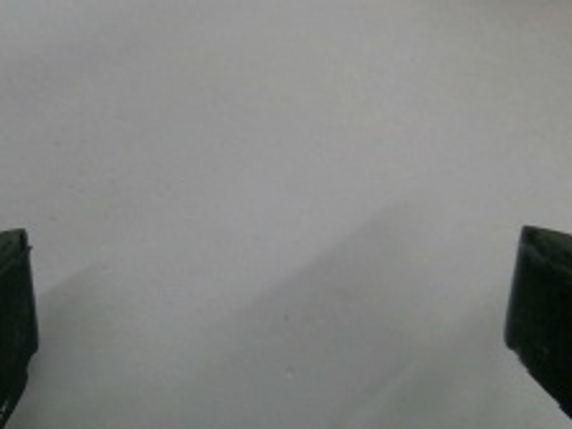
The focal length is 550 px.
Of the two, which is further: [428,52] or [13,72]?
[428,52]

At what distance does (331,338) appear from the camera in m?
0.117

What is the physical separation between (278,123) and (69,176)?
0.051 m

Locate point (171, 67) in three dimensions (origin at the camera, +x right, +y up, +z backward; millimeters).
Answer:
(-29, 37, -137)

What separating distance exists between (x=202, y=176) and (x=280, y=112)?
0.027 m

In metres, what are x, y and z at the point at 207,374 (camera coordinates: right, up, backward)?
(-0.016, -0.032, -0.107)

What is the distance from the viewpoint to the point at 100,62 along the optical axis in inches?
5.22

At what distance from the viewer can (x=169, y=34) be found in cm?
14.1

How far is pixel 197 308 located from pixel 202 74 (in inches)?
2.37

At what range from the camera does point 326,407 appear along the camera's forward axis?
0.362 ft

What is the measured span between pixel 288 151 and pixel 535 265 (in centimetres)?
6.4

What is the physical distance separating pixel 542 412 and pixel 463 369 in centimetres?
1.8

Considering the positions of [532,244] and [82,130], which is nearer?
[532,244]

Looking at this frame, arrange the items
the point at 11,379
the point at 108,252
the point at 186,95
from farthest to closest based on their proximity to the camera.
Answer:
the point at 186,95 → the point at 108,252 → the point at 11,379

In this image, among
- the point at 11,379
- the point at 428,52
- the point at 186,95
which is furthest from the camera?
the point at 428,52

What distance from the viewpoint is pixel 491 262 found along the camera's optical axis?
13.3 centimetres

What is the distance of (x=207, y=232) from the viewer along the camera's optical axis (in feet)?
0.394

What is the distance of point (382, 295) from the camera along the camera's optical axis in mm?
123

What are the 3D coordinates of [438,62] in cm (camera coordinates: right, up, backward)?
(4.1, 4.1, -15.7)

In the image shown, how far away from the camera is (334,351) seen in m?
0.116

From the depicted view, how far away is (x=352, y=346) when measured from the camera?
11.7 centimetres

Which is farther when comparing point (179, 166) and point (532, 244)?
point (179, 166)

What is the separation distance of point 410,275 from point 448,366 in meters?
0.021
